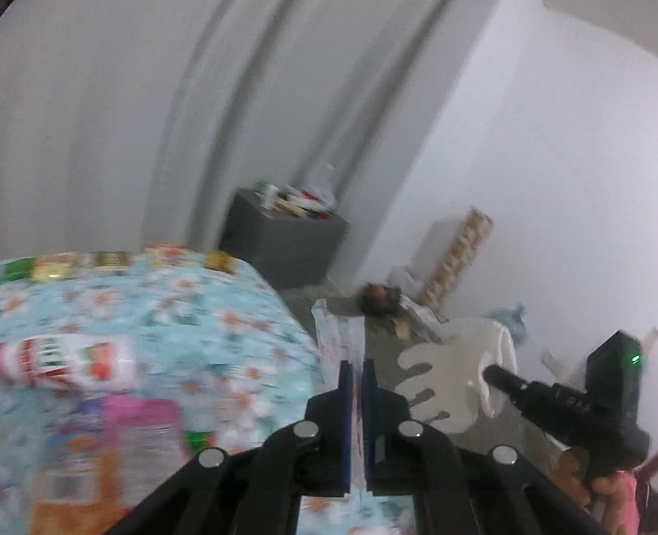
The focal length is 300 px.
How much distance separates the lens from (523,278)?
1533 mm

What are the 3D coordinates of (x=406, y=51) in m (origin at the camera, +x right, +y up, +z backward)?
(0.403, 1.240, -1.343)

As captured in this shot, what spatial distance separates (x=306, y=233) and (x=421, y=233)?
34.36 inches

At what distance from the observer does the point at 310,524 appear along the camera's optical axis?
0.672ft

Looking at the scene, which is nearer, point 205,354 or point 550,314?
point 205,354

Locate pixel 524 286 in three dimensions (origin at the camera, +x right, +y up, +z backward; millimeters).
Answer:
(1163, -91, -1530)

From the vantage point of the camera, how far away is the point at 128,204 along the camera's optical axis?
0.916m

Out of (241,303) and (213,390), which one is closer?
(213,390)

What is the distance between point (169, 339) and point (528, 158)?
198.1 centimetres

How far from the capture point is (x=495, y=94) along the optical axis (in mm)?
1457

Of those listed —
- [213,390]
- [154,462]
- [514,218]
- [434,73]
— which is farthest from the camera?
[514,218]

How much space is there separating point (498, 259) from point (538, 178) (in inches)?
23.08

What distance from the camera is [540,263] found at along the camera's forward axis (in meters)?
1.467

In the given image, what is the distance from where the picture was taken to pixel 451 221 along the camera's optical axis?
1.830 m

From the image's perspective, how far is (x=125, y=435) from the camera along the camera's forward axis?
20.8 centimetres

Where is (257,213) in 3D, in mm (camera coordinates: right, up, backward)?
(-296, 226, -1207)

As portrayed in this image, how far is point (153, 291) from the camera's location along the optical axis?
0.400 metres

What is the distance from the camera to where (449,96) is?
1.278 metres

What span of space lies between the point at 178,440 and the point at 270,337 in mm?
220

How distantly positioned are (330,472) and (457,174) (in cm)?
195.0

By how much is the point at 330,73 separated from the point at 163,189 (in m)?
0.910

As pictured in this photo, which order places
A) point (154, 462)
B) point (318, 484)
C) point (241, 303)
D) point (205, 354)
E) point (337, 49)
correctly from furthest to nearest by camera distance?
point (337, 49) > point (241, 303) > point (205, 354) > point (154, 462) > point (318, 484)

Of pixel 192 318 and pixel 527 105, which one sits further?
pixel 527 105
